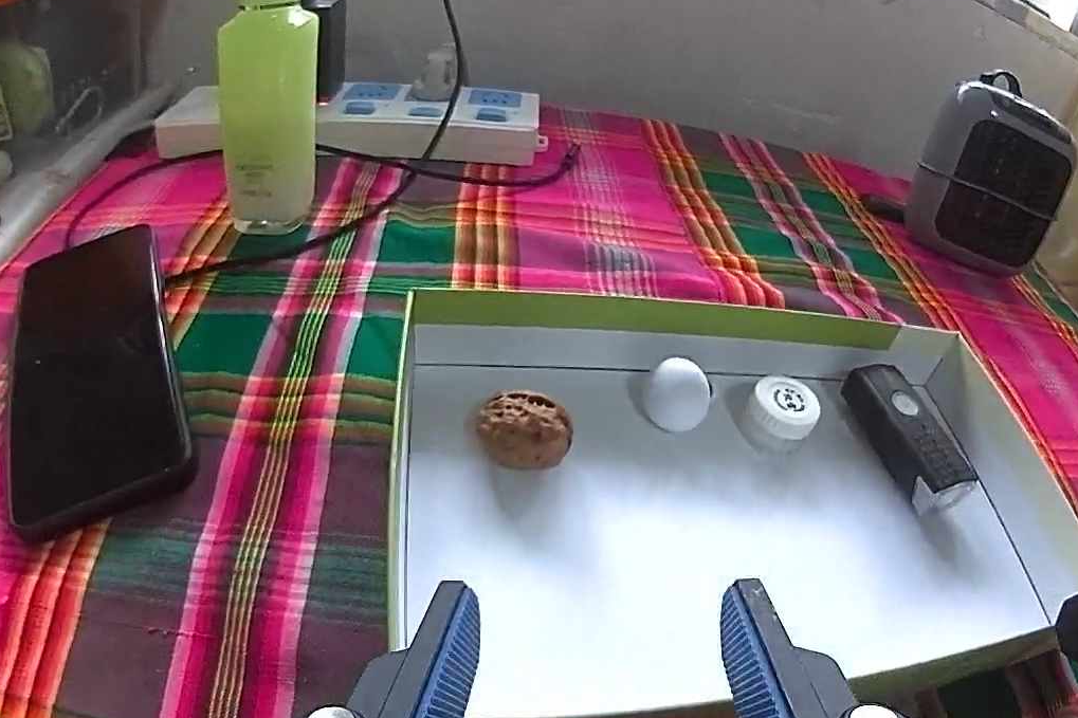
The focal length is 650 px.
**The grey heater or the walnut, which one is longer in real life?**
the grey heater

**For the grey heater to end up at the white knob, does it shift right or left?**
left

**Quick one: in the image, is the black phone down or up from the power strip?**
down

